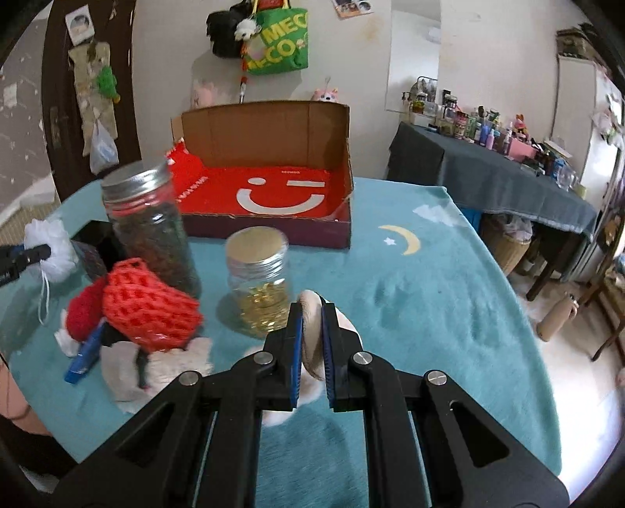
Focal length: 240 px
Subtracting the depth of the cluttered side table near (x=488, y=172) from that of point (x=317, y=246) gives -0.382 metres.
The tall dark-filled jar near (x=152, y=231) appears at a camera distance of 0.144 metres.
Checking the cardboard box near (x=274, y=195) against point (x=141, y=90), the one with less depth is the cardboard box near (x=274, y=195).
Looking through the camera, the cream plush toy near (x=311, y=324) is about 0.107 metres away.
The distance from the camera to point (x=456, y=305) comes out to 0.205 metres.
